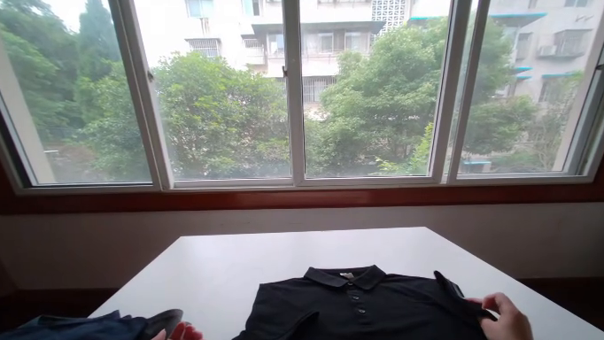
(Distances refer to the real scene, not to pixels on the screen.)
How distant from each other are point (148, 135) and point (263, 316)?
130.3cm

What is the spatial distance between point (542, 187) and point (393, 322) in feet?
5.520

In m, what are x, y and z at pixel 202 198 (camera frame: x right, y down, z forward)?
(-0.541, 0.210, 1.483)

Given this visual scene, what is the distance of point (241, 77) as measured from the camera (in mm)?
8113

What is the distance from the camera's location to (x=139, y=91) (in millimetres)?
1373

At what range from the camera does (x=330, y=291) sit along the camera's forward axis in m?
0.535

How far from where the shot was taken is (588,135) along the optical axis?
1.533 metres

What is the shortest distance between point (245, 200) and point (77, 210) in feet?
3.238

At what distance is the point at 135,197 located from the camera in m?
1.466

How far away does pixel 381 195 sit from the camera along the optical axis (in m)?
1.548

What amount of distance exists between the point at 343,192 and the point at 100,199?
52.66 inches

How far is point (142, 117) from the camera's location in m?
1.390

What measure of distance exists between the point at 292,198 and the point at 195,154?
648.7 centimetres

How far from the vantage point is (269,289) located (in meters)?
0.554

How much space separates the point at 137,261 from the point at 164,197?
64.6cm

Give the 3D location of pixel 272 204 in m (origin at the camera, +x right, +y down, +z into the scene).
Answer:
(-0.165, 0.257, 1.516)

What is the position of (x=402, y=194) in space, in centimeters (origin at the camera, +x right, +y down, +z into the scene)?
(56.4, 18.8, 154.8)

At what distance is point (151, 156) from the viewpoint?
4.611 ft
